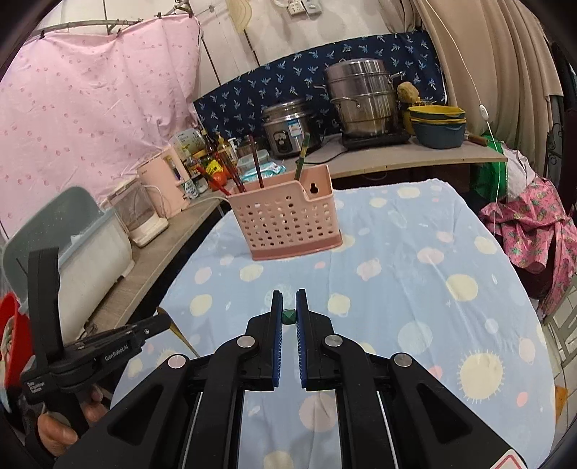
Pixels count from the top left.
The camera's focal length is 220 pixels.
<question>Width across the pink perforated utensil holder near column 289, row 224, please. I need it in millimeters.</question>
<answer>Maybe 178mm.</answer>
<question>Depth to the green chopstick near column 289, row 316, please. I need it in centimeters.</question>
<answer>11.9cm, roughly.</answer>
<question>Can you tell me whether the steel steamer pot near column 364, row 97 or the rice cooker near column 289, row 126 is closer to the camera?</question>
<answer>The steel steamer pot is nearer.</answer>
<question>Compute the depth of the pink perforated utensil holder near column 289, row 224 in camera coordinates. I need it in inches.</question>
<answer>About 15.6in.</answer>
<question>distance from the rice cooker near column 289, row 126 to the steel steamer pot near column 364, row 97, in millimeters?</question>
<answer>roughly 353mm</answer>
